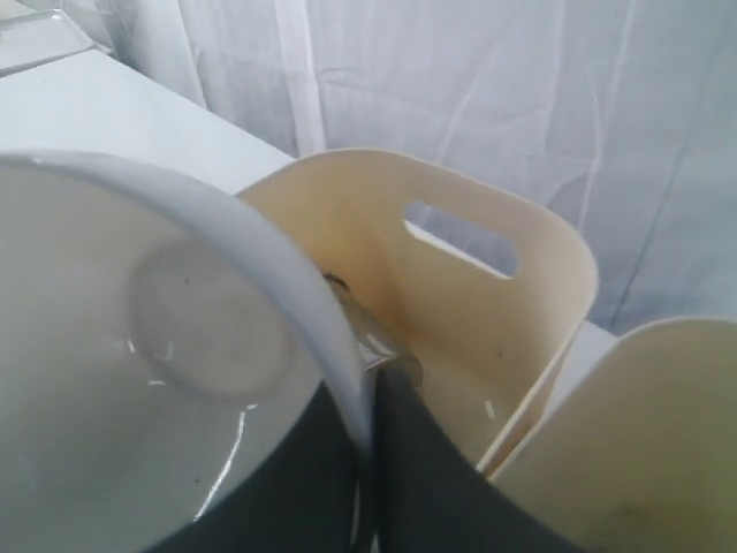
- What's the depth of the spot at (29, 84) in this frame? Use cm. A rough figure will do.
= 78
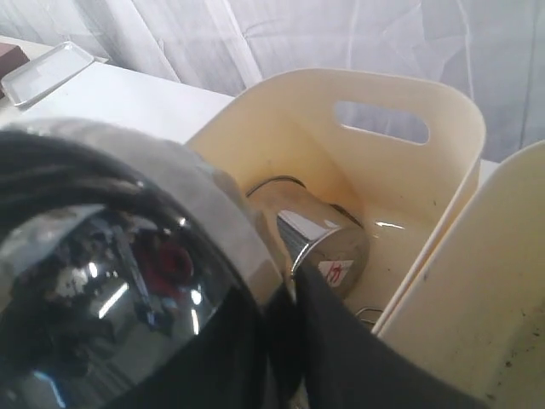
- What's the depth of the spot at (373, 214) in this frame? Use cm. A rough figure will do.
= 35
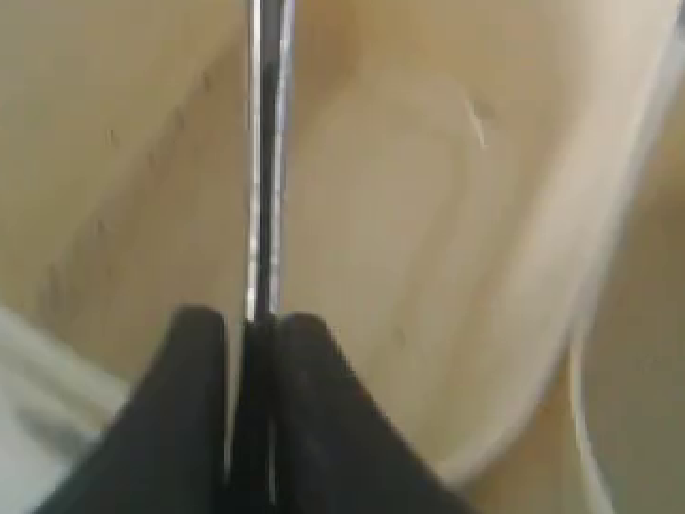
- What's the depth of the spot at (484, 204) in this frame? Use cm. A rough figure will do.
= 41
